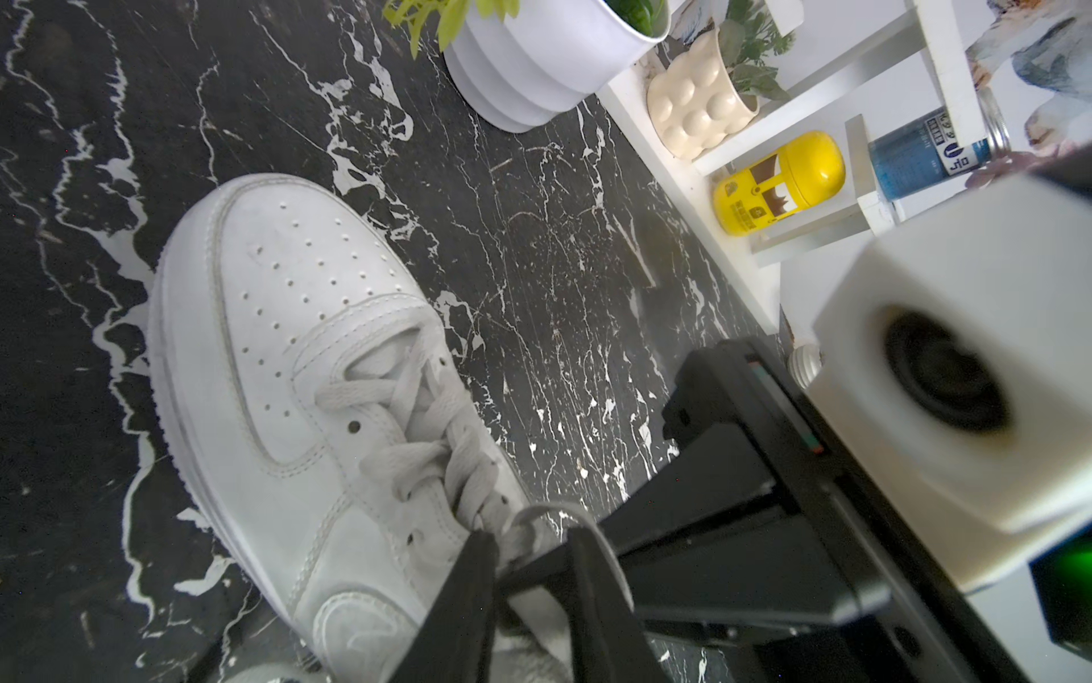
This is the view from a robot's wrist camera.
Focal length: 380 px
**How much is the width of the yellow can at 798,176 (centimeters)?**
6.5

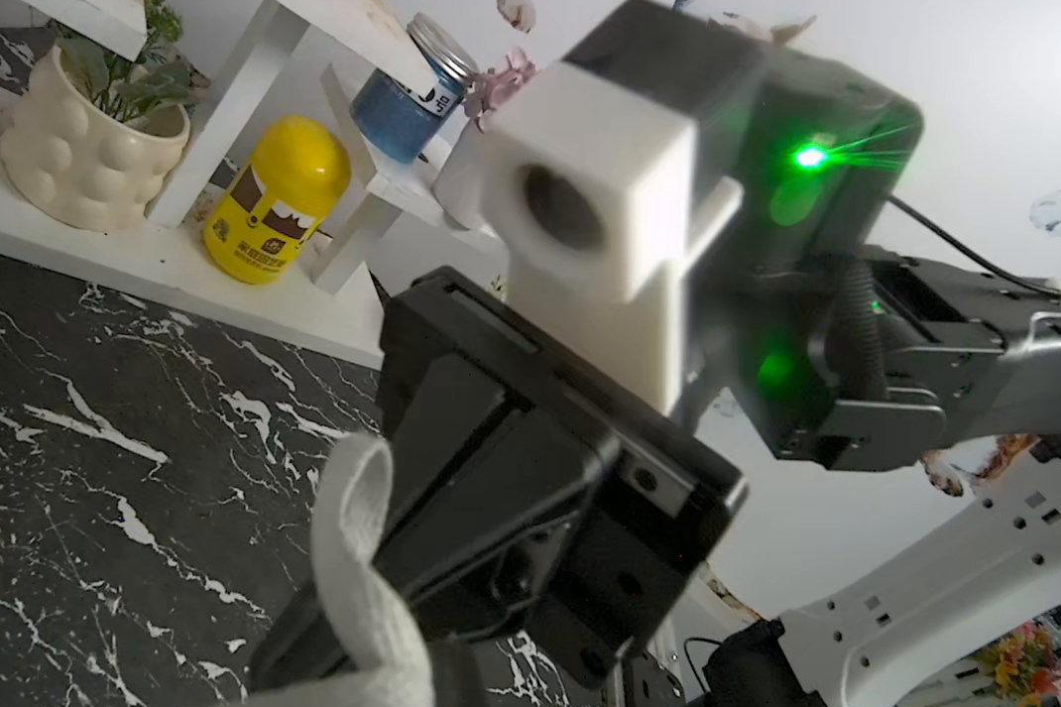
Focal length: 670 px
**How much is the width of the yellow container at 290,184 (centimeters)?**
6.9

